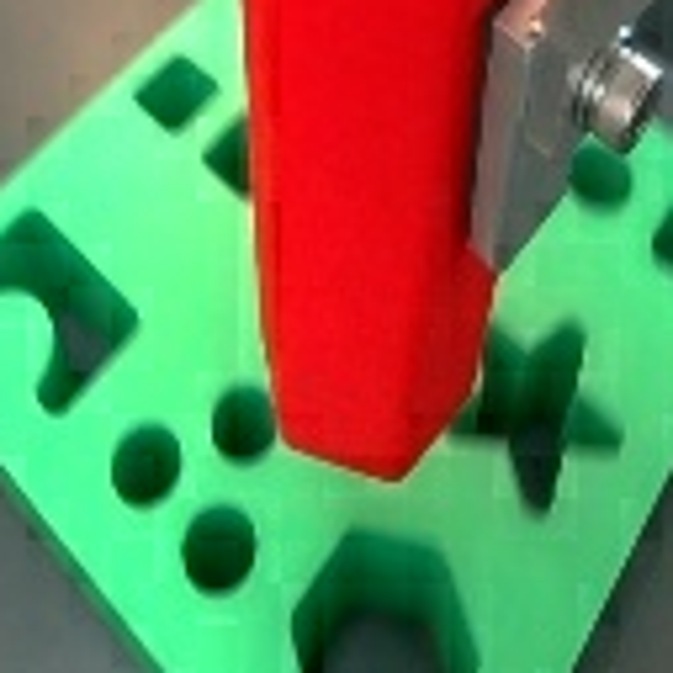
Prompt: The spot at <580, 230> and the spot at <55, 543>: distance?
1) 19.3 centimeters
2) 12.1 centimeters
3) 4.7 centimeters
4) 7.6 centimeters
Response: 1) 19.3 centimeters

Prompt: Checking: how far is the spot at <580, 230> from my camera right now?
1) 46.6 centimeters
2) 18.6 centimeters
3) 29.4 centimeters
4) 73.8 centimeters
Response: 3) 29.4 centimeters

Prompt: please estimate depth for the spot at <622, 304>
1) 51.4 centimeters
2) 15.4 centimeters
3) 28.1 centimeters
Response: 3) 28.1 centimeters

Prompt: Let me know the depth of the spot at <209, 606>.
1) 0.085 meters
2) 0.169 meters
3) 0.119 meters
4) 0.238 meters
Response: 4) 0.238 meters

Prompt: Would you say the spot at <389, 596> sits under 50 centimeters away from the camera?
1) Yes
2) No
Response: 1) Yes

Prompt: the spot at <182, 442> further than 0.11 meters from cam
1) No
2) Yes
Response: 2) Yes

